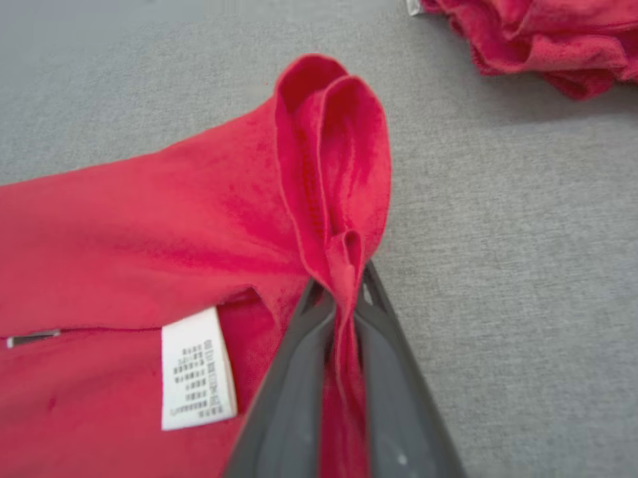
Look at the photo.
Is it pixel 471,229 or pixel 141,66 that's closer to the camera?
Pixel 471,229 is closest.

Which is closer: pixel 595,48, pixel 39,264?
Pixel 595,48 is nearer.

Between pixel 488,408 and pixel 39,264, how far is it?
It's about 7.9 inches.

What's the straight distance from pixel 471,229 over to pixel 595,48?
About 3.4 inches apart.

